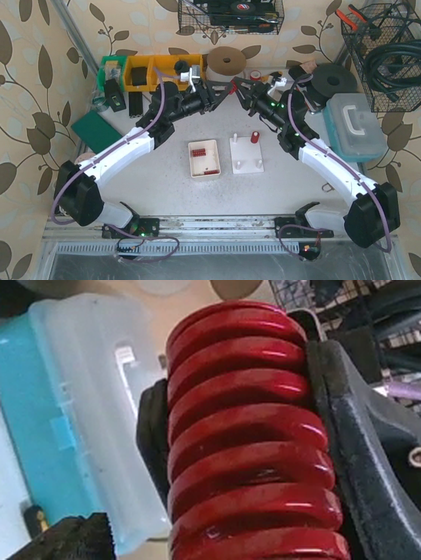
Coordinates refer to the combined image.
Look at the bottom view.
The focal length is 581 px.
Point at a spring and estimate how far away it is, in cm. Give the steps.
Location: (252, 459)
Edge pixels: (170, 463), (330, 459)
Span in the image = √((330 − 170)² + (463 − 459)²) = 160 px
Real span ≈ 2.8 cm
Depth = focal length × real span ÷ span in the image = 581 × 2.8 ÷ 160 = 10.2 cm
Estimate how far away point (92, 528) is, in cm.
8.5
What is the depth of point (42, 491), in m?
0.58
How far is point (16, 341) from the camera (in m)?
0.58
